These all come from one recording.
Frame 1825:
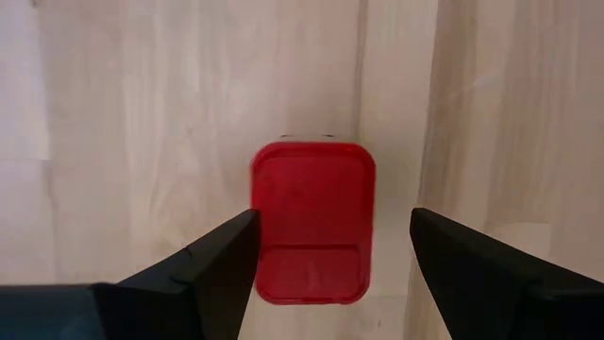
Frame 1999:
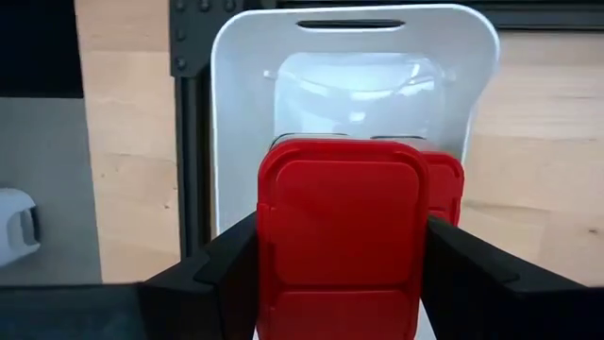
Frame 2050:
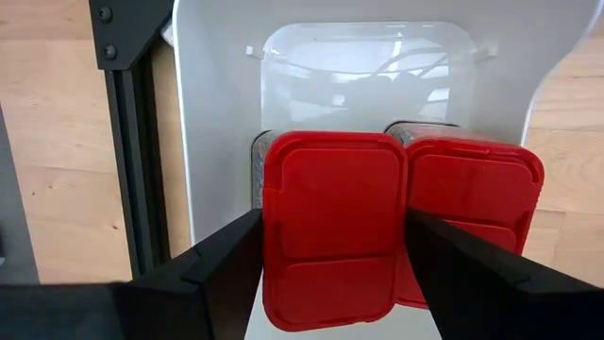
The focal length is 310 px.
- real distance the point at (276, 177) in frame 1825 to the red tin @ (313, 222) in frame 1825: 1 inch
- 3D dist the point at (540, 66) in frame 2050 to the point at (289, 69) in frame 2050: 5 inches
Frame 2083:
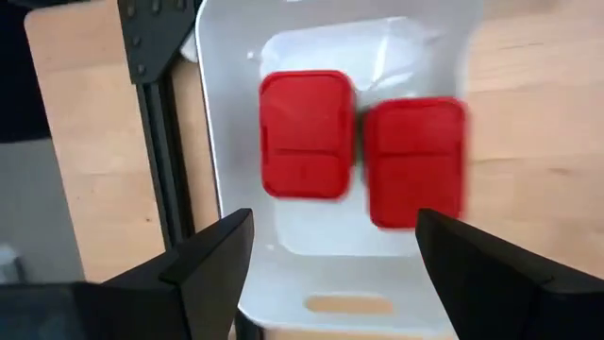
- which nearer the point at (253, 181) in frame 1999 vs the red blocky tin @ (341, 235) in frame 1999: the red blocky tin @ (341, 235) in frame 1999
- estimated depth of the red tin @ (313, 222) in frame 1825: 5 inches
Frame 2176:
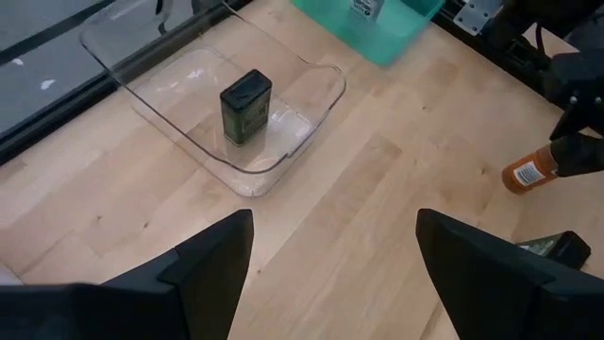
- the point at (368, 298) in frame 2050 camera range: 4 inches
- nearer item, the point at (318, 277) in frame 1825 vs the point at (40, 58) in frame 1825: the point at (318, 277) in frame 1825
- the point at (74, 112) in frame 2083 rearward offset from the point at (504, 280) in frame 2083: 8 inches
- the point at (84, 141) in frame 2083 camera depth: 11 inches
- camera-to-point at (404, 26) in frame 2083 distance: 8 inches
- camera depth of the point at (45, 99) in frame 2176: 14 inches
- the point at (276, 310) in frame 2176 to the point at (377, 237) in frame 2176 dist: 6 inches
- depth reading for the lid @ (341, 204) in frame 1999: 3 inches
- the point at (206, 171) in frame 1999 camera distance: 11 inches
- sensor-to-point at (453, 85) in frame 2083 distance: 8 inches
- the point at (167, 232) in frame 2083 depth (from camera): 10 inches
